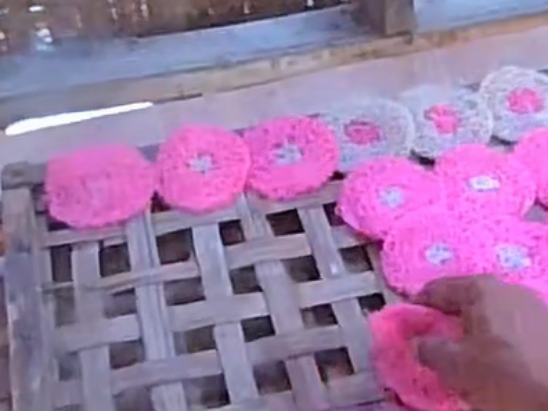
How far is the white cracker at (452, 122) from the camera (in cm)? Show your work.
Endpoints: (412, 120), (493, 120)
Physical size: about 6.6 cm
Apparent size = 493 - 412 = 81 px
Focal length: about 910 px
Depth = focal length * physical size / apparent size = 910 * 6.6 / 81 = 74.1 cm
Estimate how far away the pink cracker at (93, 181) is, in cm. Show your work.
Endpoints: (44, 186), (156, 186)
Physical size: about 8.4 cm
Apparent size = 156 - 44 = 112 px
Depth = focal length * physical size / apparent size = 910 * 8.4 / 112 = 68.2 cm
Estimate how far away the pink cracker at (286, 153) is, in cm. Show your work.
Endpoints: (249, 154), (340, 154)
Physical size: about 7.1 cm
Apparent size = 340 - 249 = 91 px
Depth = focal length * physical size / apparent size = 910 * 7.1 / 91 = 71.0 cm
